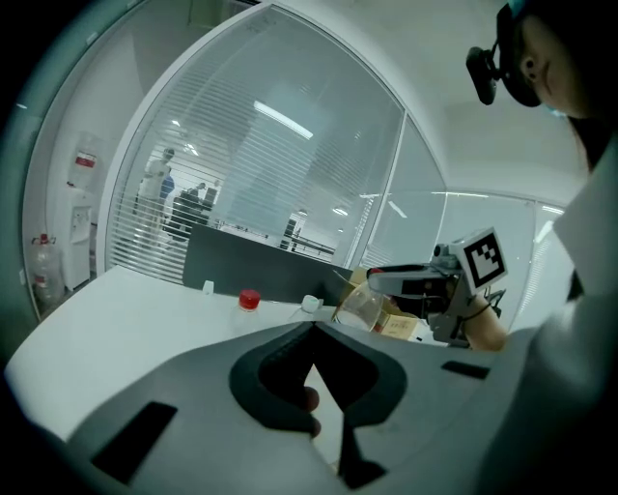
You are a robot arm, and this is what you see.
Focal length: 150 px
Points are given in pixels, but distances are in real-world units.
**Question:** Distance of the point at 223,139 relative to the point at 273,280?
**Answer:** 615 millimeters.

**Question:** Depth to the point at 223,139, please.
**Answer:** 436 millimeters.

**Question:** How far away does the point at 315,307 sit from the point where this was shot?
**Answer:** 279 millimeters.

**Question:** Compare the depth of the point at 282,246 and the point at 197,216; which is closer to the camera?
**Answer:** The point at 197,216.

**Question:** Estimate the camera's range to the point at 275,215.
**Answer:** 624 millimeters.

